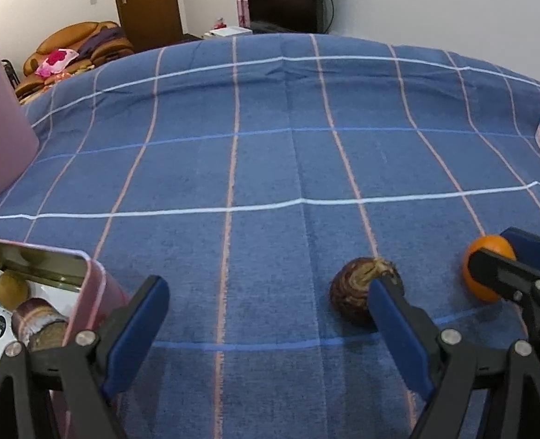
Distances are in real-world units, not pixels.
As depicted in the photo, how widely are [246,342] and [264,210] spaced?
0.286 feet

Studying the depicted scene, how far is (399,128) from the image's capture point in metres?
0.246

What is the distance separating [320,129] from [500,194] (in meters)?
0.176

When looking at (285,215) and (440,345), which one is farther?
(285,215)

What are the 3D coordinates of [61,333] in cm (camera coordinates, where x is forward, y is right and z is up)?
(10.5, -10.4, -5.9)

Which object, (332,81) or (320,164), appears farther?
(332,81)

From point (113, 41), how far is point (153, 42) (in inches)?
44.97

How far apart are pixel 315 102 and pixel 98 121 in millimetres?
249

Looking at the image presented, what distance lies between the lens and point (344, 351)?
4.85 inches

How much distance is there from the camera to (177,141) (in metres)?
0.246

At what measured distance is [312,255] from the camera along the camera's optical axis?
161mm

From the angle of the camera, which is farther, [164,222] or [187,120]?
[187,120]

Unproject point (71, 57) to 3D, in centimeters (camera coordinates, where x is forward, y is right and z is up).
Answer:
(214.9, -219.3, 173.5)

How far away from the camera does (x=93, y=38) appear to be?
7.503 ft

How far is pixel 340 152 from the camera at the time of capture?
223mm

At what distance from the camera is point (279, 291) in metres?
0.147

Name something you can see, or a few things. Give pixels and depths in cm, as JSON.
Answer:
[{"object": "pink tin box", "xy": [90, 303], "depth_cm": 10.0}, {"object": "dark brown round fruit", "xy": [361, 289], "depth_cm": 12.4}]

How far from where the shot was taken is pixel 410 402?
101 millimetres
